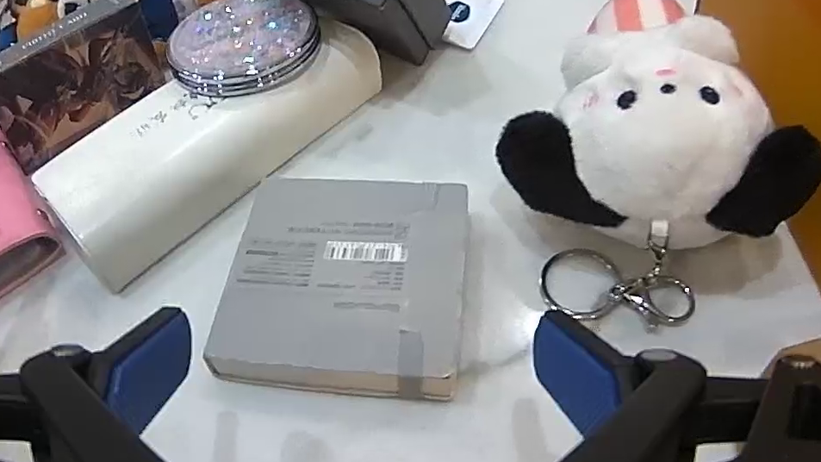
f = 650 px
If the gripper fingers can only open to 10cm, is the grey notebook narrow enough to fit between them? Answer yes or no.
yes
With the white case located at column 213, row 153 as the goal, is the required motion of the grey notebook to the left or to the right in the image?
left
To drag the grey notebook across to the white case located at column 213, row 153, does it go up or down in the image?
up
